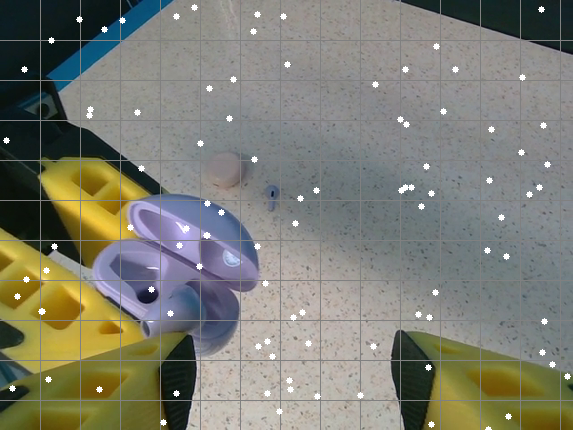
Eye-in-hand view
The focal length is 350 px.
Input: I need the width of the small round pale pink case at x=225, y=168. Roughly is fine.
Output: 5 centimeters.
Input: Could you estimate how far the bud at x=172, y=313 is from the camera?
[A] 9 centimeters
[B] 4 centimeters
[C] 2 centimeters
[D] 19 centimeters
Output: A
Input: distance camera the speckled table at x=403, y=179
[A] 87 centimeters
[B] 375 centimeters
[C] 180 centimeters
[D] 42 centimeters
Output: D
